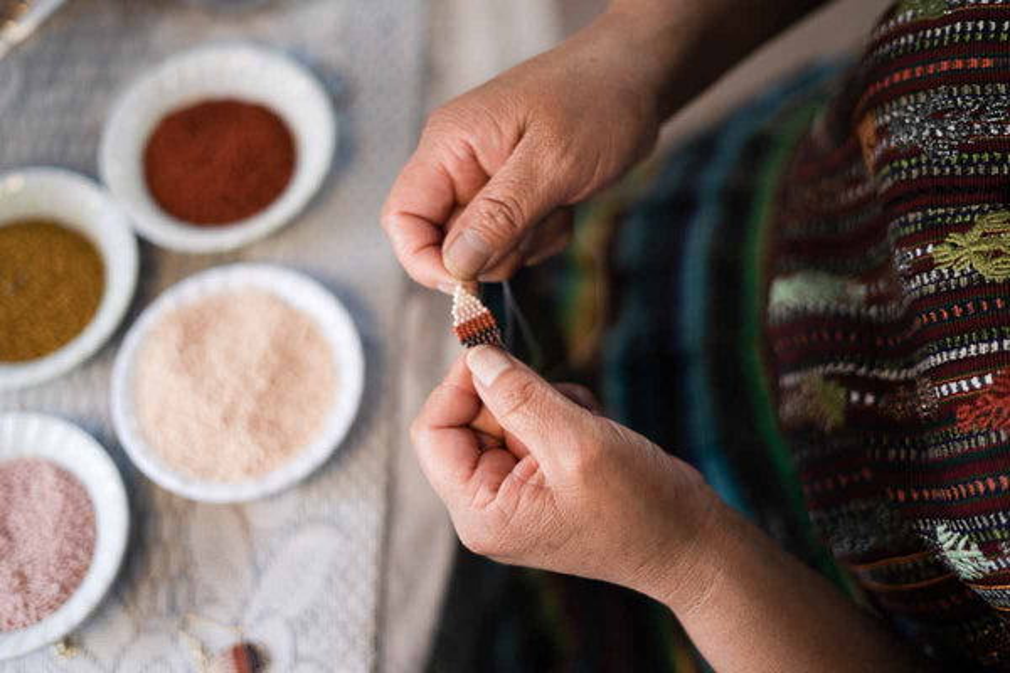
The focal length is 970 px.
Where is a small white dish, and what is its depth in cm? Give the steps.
Pixel: (293, 298)
Edges: (132, 456), (344, 312)
Span in the image = √((344 − 132)² + (456 − 312)²) = 256 px
Physical span ≈ 10.3 cm
Depth = focal length × physical span ÷ span in the image = 970 × 10.3 ÷ 256 = 39.0 cm
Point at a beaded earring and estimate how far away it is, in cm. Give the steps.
Pixel: (473, 320)
Edges: (455, 291), (497, 345)
Span in the image = √((497 − 455)² + (345 − 291)²) = 68 px
Physical span ≈ 2.5 cm
Depth = focal length × physical span ÷ span in the image = 970 × 2.5 ÷ 68 = 35.7 cm
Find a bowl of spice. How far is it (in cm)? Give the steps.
Pixel: (236, 382)
Edges: (128, 450), (347, 315)
Span in the image = √((347 − 128)² + (450 − 315)²) = 257 px
Physical span ≈ 10.2 cm
Depth = focal length × physical span ÷ span in the image = 970 × 10.2 ÷ 257 = 38.5 cm
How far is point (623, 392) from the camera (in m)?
0.419
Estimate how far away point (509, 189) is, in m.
0.368
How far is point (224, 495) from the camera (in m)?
0.363
